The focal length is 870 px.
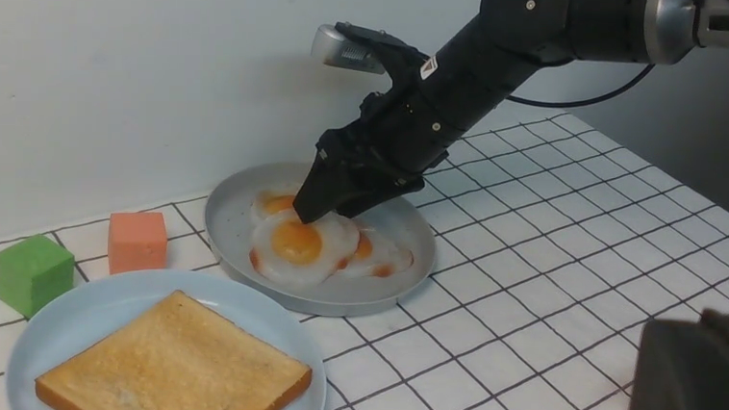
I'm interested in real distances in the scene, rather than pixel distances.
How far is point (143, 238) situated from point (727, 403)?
55.5cm

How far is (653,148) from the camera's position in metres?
1.245

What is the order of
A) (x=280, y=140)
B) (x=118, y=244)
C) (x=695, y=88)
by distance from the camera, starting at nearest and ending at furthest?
1. (x=118, y=244)
2. (x=280, y=140)
3. (x=695, y=88)

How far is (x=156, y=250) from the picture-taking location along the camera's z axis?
0.616 metres

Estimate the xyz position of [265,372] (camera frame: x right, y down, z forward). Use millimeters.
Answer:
(-62, 105, 550)

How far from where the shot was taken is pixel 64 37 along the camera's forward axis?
58.4 centimetres

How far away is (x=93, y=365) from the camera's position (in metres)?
0.523

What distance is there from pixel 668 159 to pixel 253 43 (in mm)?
817

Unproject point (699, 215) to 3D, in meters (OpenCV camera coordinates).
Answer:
(0.368, 0.011, 0.960)

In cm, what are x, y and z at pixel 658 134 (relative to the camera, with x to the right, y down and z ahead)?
(41.6, -10.0, 123.1)

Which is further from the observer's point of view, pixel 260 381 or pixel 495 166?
pixel 495 166

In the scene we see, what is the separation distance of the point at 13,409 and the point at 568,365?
0.402 m

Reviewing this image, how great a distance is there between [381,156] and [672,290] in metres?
0.349

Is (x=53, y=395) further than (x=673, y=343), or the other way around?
(x=53, y=395)

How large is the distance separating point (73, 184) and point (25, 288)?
0.116 meters

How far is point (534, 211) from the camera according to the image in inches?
34.90

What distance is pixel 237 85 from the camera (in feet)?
2.297

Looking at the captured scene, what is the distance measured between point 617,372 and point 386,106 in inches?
11.04

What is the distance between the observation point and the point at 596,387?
667 mm

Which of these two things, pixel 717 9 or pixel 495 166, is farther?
pixel 495 166

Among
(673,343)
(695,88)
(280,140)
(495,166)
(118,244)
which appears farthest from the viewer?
(695,88)

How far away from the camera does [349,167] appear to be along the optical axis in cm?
62.3

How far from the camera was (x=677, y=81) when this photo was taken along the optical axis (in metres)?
1.194
